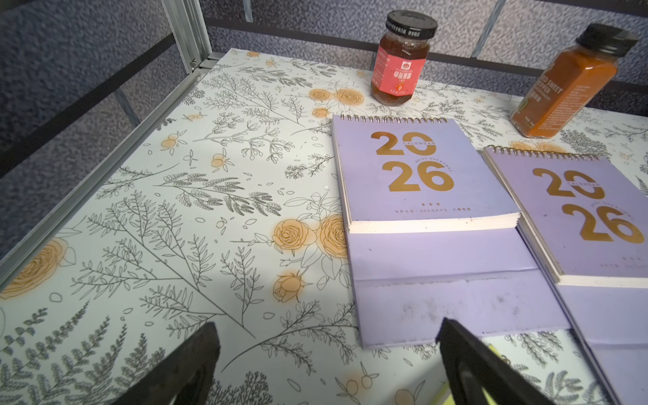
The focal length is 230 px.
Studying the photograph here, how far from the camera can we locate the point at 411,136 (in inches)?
9.98

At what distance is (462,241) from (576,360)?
0.093 metres

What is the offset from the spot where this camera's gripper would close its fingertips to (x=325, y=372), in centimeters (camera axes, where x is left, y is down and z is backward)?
(0.1, 4.4, -3.9)

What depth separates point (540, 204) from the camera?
0.209 metres

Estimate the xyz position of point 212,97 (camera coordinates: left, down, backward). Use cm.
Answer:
(14.4, -12.3, -28.6)

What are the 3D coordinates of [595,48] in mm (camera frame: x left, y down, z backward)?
(-264, -141, -223)

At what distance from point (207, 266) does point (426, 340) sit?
0.517 feet

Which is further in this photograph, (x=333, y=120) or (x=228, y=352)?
(x=333, y=120)

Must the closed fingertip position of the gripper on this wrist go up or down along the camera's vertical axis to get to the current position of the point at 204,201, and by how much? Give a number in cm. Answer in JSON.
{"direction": "up", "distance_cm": 5.0}

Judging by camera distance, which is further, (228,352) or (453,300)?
(453,300)

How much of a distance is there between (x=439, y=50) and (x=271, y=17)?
0.875 ft

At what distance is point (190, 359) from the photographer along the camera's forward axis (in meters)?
0.079

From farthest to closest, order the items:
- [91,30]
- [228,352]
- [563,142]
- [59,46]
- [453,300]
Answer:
1. [563,142]
2. [91,30]
3. [59,46]
4. [453,300]
5. [228,352]

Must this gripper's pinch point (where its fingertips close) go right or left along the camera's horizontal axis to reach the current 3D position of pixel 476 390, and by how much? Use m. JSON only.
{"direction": "right", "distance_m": 0.050}

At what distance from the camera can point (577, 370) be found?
0.146m

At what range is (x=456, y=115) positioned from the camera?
0.311 metres

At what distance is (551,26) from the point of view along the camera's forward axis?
12.67 inches

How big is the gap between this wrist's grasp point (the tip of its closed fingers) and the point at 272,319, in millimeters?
67

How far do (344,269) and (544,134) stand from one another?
313 millimetres

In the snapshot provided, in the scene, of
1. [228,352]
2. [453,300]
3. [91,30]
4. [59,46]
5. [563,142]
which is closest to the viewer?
[228,352]

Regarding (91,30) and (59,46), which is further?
(91,30)

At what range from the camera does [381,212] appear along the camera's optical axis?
0.621 ft

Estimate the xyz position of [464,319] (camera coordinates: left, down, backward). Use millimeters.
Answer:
(-95, 76, -156)

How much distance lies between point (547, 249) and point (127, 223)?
0.333m

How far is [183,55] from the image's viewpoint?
36.1 cm

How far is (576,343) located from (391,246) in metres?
0.135

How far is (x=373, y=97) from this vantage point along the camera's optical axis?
31.9 centimetres
